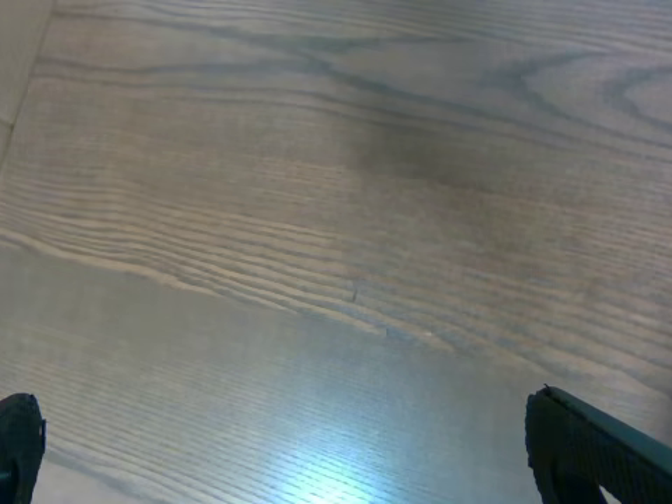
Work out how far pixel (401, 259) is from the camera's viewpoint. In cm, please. 41.4 cm
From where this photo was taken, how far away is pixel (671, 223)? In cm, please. 39.3 cm
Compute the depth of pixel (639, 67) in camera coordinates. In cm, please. 42.0 cm
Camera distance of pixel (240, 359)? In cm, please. 41.4 cm
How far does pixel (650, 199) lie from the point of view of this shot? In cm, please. 39.9 cm
